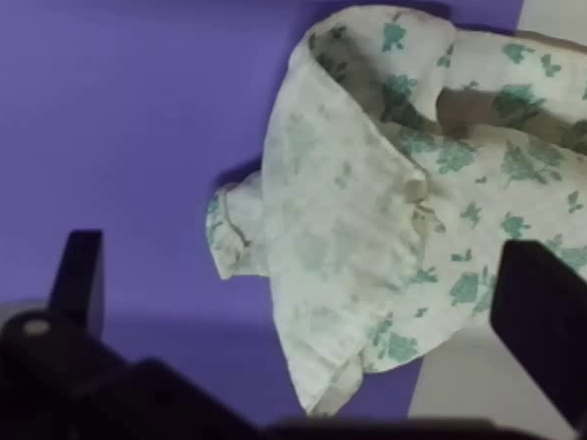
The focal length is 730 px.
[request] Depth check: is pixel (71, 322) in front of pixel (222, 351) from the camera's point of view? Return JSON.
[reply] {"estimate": true}
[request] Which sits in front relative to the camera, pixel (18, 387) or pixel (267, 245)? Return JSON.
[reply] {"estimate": "pixel (18, 387)"}
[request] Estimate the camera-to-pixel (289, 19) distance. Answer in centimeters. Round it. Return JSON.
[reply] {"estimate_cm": 26}
